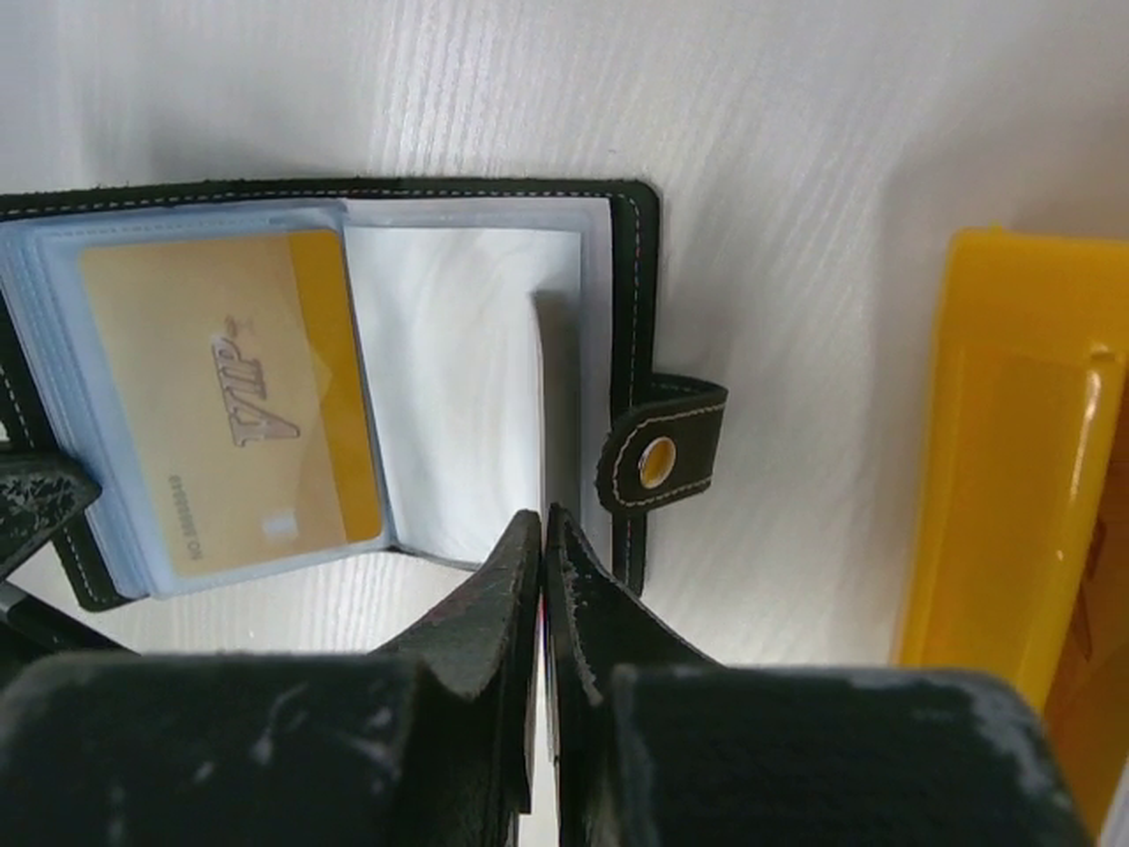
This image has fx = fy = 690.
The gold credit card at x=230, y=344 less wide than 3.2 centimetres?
No
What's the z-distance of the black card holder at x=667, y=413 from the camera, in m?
It's roughly 0.142 metres from the lens.
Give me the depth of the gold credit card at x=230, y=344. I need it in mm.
About 158 millimetres from the camera.
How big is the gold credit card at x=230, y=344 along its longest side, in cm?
That's around 8.0 centimetres.
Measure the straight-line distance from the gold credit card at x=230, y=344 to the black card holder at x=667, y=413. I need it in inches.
Just about 3.9 inches.
